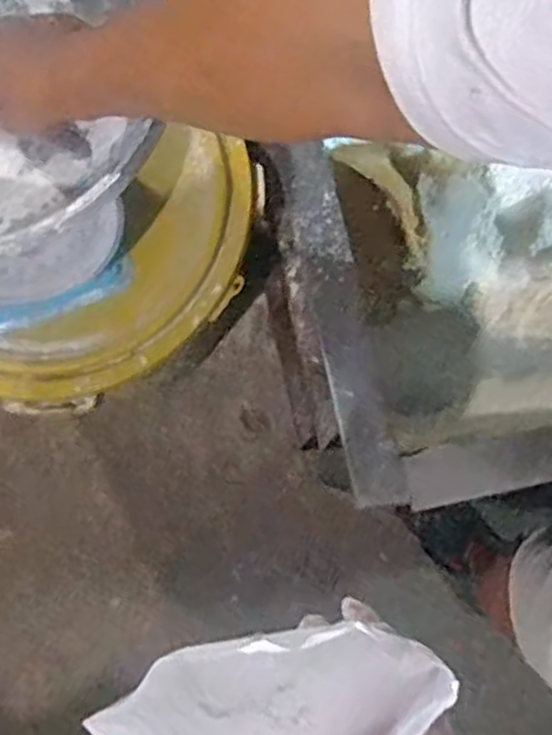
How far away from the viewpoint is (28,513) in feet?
4.48

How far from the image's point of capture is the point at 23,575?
4.428 feet

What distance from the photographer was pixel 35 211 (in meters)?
0.56

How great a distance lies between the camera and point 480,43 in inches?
10.15

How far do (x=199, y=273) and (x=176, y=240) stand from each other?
4.2 cm

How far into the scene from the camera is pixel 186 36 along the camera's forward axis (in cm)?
36.2

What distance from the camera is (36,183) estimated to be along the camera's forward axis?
568 mm

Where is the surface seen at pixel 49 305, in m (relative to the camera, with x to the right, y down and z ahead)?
(-0.237, -0.070, 0.782)

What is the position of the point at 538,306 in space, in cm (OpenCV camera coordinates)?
(28.4, -7.4, 84.8)

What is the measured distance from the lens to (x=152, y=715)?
36.9 cm

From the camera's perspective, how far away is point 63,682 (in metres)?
1.35

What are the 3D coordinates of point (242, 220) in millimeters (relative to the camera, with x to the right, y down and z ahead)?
(-36, -157, 774)

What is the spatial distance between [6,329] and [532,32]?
2.145 ft

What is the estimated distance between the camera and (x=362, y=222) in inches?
33.77
